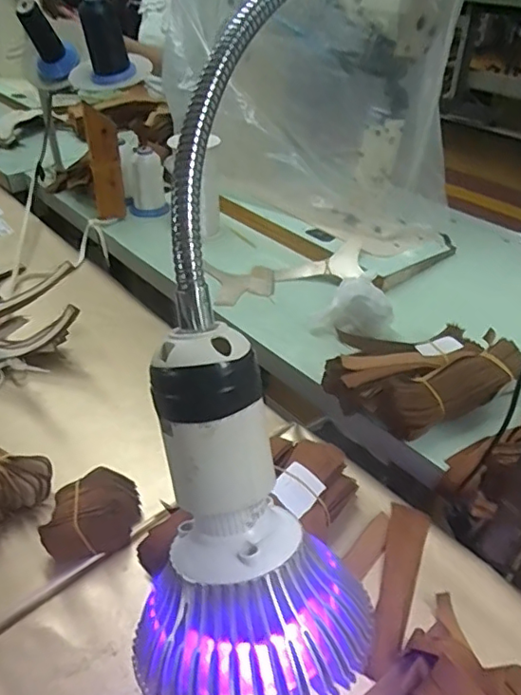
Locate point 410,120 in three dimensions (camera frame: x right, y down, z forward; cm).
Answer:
(22.4, -33.9, 84.2)

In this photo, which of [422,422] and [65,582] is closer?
[65,582]

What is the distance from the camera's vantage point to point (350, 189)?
89.9cm

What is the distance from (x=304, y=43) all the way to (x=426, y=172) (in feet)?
0.92

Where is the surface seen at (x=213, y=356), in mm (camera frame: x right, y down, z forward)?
(-15, 3, 181)

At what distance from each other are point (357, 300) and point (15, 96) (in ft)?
3.35

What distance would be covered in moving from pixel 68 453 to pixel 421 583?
0.39 meters

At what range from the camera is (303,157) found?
0.91 metres

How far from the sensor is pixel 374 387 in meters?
0.59

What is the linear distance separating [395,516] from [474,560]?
76mm

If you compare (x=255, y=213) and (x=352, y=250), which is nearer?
(x=352, y=250)

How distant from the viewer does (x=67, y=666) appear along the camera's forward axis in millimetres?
436

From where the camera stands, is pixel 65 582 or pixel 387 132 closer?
pixel 65 582

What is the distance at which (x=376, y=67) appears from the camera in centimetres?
79.5

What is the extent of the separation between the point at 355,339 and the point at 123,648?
411mm

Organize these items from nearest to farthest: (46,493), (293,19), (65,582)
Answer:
1. (65,582)
2. (46,493)
3. (293,19)

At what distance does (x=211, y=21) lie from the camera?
0.92 metres

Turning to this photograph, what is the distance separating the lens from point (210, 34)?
3.038 ft

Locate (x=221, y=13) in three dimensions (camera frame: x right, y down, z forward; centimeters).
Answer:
(-6.3, -53.8, 89.8)

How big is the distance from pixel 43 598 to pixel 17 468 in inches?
4.88

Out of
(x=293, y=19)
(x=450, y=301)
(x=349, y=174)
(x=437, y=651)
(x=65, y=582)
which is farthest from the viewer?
(x=450, y=301)

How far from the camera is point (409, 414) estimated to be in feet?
1.85

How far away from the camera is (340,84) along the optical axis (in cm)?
83.1
